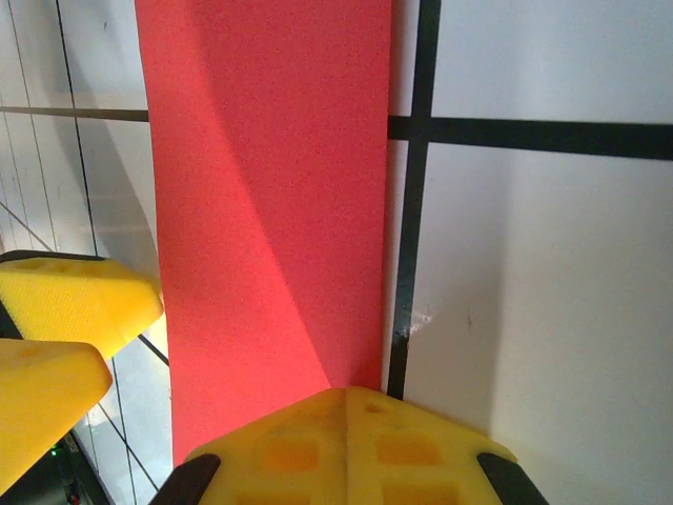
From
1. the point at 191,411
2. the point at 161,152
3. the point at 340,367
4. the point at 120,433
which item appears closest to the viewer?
the point at 340,367

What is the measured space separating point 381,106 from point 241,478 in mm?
62

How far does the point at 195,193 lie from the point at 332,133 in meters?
0.060

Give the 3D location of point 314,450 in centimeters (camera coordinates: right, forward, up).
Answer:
(-0.3, 6.8, -3.2)

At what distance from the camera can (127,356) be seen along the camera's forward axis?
220 mm

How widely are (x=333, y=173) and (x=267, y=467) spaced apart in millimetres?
53

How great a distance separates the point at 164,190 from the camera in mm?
136

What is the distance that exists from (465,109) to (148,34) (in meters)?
0.106

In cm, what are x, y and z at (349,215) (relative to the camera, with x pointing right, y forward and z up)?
(0.3, 8.0, 0.8)

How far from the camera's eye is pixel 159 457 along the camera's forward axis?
0.217 m

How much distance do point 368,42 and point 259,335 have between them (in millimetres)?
77

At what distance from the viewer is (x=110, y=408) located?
0.277 m

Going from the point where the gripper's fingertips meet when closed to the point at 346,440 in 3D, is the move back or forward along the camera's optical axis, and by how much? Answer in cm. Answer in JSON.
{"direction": "back", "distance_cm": 2.6}

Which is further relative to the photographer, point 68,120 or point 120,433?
point 120,433

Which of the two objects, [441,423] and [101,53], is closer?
[441,423]

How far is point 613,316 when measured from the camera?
5.3 cm

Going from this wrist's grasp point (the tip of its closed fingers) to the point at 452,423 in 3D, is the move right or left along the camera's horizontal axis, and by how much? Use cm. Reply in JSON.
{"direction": "right", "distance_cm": 1.9}

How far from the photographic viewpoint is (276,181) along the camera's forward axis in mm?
94

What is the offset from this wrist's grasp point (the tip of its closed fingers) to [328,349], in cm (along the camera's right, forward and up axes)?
(-0.4, 0.1, 1.3)

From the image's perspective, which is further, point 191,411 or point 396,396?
point 191,411

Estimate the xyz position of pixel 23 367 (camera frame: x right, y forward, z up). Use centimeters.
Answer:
(-7.6, 9.9, -2.7)

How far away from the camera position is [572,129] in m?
0.052

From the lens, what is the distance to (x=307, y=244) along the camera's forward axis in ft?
0.298

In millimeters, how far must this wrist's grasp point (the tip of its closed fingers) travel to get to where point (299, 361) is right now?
17

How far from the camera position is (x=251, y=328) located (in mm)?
115

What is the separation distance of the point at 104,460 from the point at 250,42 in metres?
0.361

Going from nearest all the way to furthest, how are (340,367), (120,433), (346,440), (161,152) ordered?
(346,440)
(340,367)
(161,152)
(120,433)
